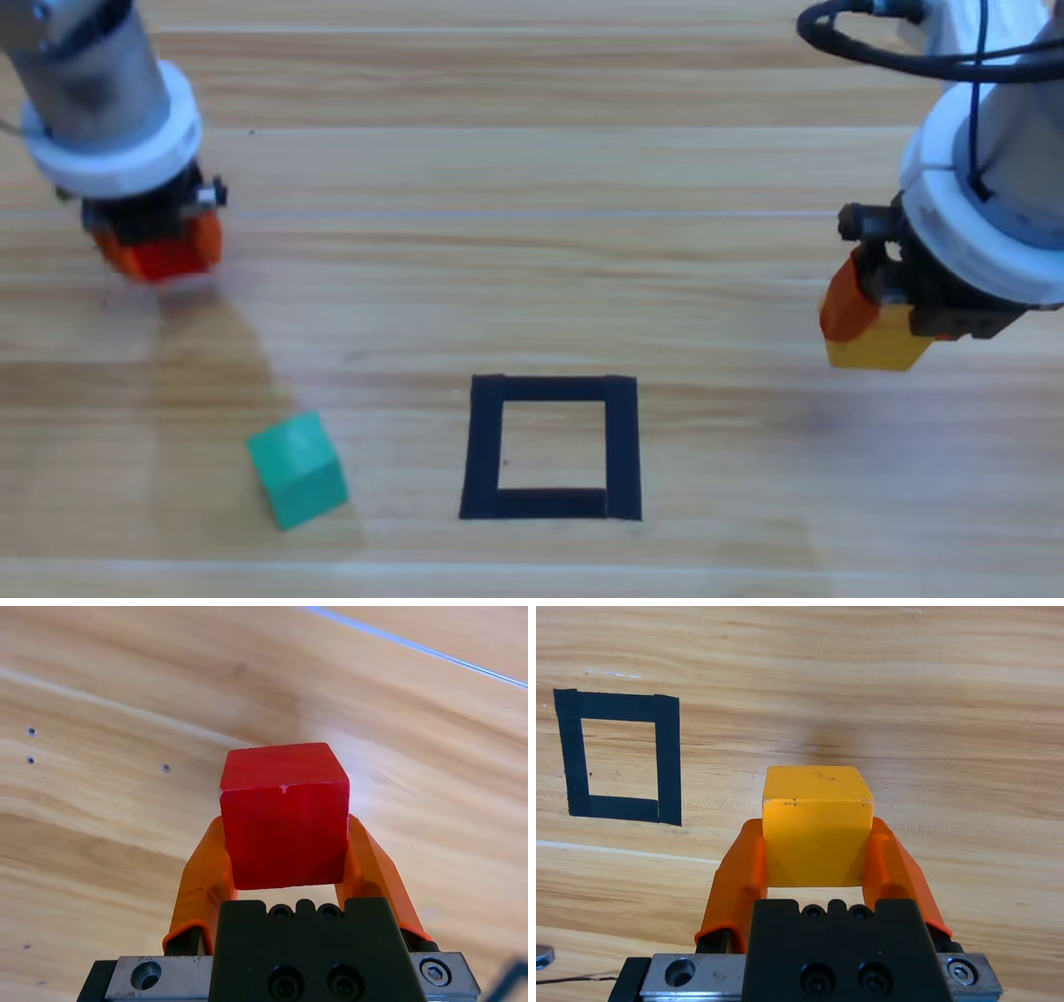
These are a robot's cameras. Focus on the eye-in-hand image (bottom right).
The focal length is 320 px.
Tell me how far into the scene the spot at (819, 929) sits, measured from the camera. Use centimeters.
About 7.4cm from the camera.
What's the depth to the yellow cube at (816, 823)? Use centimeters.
The depth is 12.3cm.
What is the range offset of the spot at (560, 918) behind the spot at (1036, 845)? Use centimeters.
6.4cm more distance.
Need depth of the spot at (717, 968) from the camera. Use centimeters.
I'd estimate 7.6cm.
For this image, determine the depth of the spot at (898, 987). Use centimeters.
I'd say 6.2cm.
